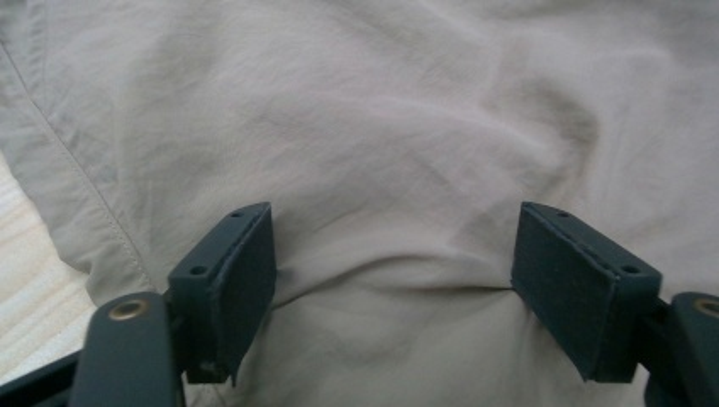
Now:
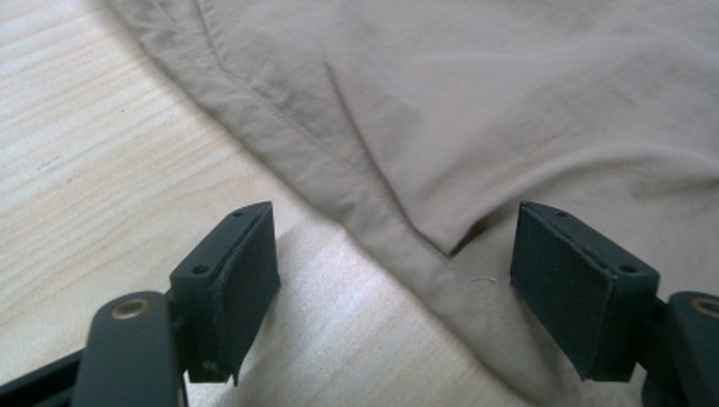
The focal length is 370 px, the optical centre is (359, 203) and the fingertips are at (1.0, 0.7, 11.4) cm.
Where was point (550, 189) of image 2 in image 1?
[440, 149]
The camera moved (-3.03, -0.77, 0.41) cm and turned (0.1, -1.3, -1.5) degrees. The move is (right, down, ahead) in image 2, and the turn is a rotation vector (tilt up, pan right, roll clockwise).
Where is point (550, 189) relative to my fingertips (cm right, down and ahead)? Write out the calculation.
In image 1: (440, 149)
Lens distortion: small
Corrected for the turn = (440, 149) rotated by (-0.1, 1.3, 1.5) degrees = (450, 152)
Disparity in x = 450 - 550 = -100 px
Pixels from centre = 450 - 359 = 91 px
Depth = (focal length * move right - pixels from centre * move ahead) / disparity = (370 * (-3.03) - 91 * 0.41) / (-100) = (-1121.1 - 37.31) / (-100) = -1158.41 / (-100) = 11.6 cm
Right of the camera = (x - centre x) * depth / focal length = (550 - 359) * 11.6 / 370 = 6.0 cm
Down from the camera = (y - centre y) * depth / focal length = (189 - 203) * 11.6 / 370 = -0.4 cm
Offset = (right, down, depth) - fingertips = (6.0, -0.4, 11.6) - (1.0, 0.7, 11.4) = (5.0, -1.1, 0.2) cm
Would the fingertips close on that exact spot? no
